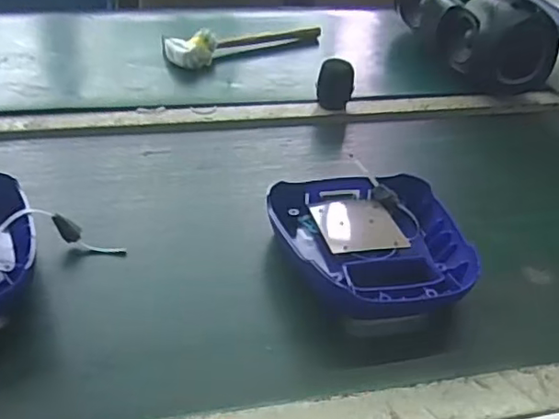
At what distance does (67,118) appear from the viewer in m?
0.727

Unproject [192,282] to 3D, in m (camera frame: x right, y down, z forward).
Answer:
(-0.080, 0.067, 0.545)

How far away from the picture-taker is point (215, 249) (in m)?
0.570

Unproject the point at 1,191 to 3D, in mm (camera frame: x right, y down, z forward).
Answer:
(-269, -17, 566)

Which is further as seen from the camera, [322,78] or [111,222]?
[322,78]

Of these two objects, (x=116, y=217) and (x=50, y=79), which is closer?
(x=116, y=217)

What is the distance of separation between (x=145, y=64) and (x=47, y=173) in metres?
0.296

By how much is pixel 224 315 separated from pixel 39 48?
0.577m

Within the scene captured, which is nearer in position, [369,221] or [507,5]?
[369,221]

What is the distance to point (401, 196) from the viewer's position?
61.0 centimetres

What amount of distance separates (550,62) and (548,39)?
0.032 meters

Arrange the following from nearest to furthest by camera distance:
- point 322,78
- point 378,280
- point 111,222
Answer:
point 378,280
point 111,222
point 322,78

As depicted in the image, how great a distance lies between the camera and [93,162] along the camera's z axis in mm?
659

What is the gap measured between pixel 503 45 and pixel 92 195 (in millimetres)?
580

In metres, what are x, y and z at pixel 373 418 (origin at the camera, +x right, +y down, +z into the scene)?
(0.064, 0.143, 0.413)

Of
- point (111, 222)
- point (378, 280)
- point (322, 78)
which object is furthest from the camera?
point (322, 78)

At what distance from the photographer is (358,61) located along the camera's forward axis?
1.007 meters

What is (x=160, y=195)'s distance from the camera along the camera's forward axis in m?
0.623

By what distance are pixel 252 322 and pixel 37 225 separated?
0.211 m

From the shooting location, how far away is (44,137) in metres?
0.689

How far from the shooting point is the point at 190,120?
750 mm

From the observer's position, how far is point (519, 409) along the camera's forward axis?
43.1cm

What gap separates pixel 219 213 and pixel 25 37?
1.743ft
